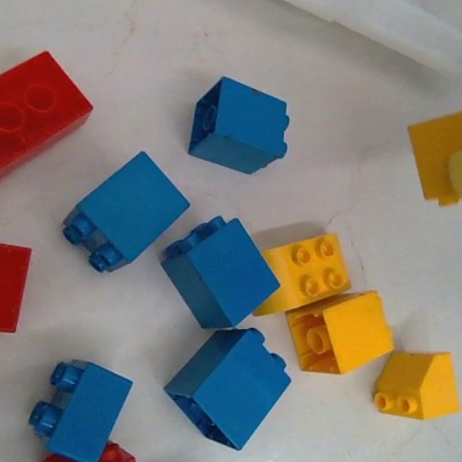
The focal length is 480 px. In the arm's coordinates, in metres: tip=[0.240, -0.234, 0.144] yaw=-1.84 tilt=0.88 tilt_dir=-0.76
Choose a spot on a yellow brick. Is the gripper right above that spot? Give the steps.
Yellow brick: at (454, 146)
Going straight down, the gripper lands at: (98, 376)
Gap right in the picture ~ 0.140 m
Gap up in the picture ~ 0.097 m
Picture right, in the arm's axes = (cos(yaw), sin(yaw)) = (cos(-1.84), sin(-1.84)) = (-0.266, -0.964)
Picture up, in the arm's axes = (-sin(yaw), cos(yaw)) = (0.964, -0.266)
Move = gap right * picture right + gap up * picture up = 0.140 * (-0.266, -0.964) + 0.097 * (0.964, -0.266) = (0.056, -0.161) m
New position = tip + move = (0.240, -0.234) + (0.056, -0.161) = (0.296, -0.395) m
Length of the move = sqrt(0.056**2 + (-0.161)**2) = 0.170 m
Lined up (within 0.02 m)? 0.170 >= 0.02, so no
